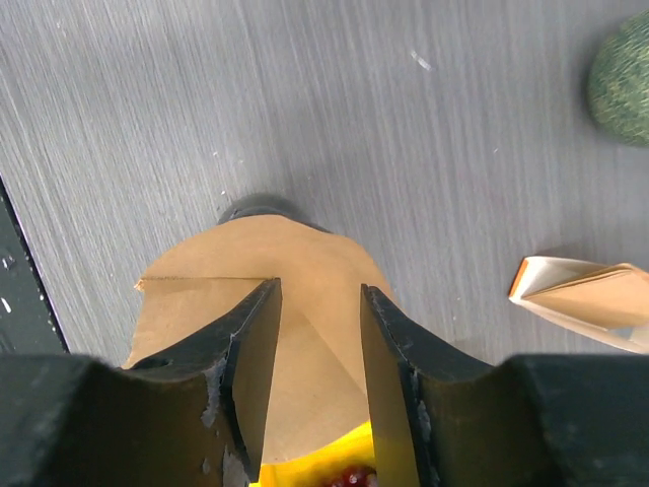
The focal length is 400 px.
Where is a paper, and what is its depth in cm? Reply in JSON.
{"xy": [593, 299], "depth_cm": 37.5}
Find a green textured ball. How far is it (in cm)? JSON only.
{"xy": [619, 78], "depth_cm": 31.8}
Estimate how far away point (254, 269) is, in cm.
16.5
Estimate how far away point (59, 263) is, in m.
0.347
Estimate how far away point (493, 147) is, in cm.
38.6
